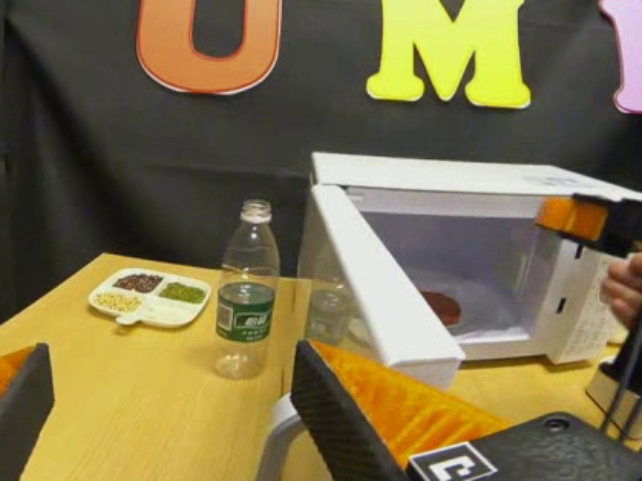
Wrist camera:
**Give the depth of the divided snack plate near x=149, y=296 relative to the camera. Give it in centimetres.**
61.4 centimetres

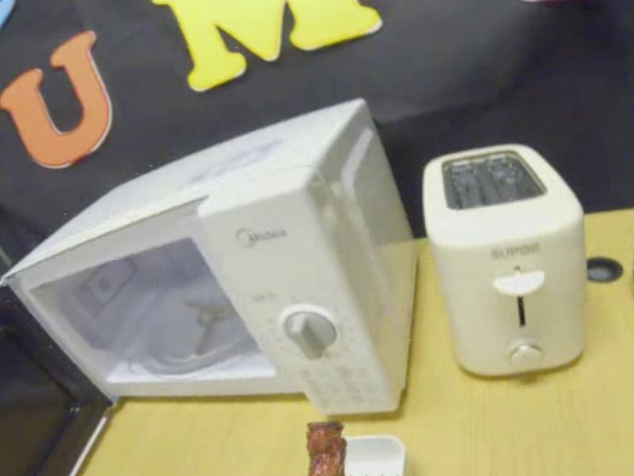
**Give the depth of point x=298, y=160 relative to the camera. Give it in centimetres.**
30.1 centimetres

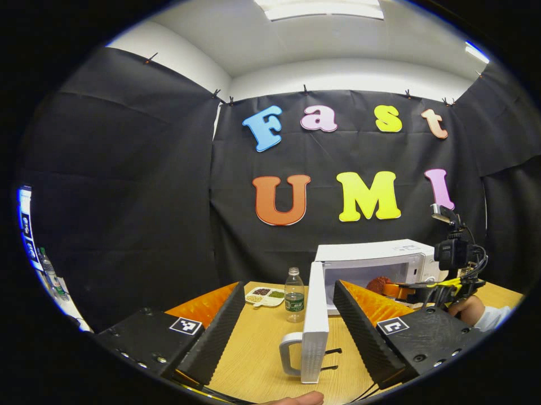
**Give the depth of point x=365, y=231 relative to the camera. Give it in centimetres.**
80.8 centimetres

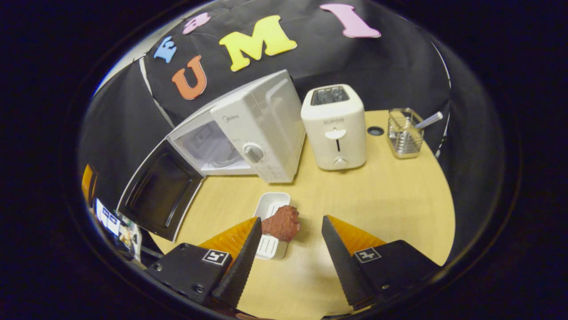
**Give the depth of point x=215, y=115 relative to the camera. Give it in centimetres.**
22.3 centimetres

